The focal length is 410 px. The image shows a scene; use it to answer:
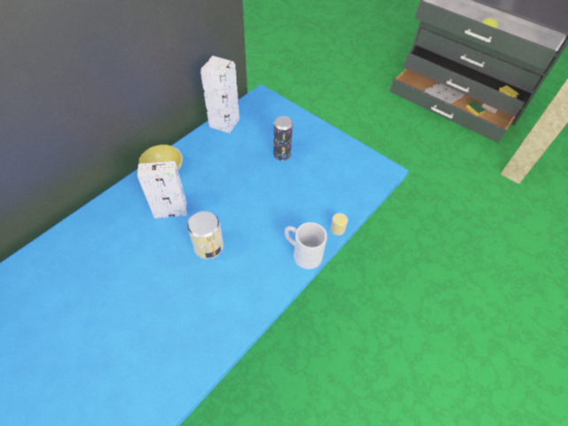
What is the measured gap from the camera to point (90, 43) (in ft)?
3.119

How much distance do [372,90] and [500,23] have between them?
727 mm

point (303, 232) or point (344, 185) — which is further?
point (344, 185)

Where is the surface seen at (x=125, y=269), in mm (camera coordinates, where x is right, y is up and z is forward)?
(-388, -138, 998)

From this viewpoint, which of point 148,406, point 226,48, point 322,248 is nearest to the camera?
point 148,406

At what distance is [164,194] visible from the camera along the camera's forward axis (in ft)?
3.327

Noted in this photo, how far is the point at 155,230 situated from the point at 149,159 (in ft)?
0.781

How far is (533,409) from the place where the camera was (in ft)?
4.803

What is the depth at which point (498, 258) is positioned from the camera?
182.1 centimetres

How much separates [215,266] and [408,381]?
94.1 cm

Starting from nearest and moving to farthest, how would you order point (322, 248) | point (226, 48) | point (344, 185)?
point (322, 248)
point (344, 185)
point (226, 48)

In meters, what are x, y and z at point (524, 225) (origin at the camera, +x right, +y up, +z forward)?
(1.136, -0.061, 1.929)

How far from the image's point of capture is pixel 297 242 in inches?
37.34

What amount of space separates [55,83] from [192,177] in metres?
0.402

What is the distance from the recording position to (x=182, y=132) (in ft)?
4.499

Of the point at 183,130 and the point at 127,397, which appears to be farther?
the point at 183,130

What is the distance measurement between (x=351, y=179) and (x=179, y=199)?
1.607ft

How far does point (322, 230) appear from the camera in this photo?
968 mm

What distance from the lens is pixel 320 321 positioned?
162.9 cm

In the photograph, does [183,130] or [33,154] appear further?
[183,130]

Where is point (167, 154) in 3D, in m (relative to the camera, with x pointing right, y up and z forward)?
(-0.343, 0.171, 1.197)

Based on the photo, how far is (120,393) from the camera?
83.6 cm

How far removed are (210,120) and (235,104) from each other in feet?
0.305
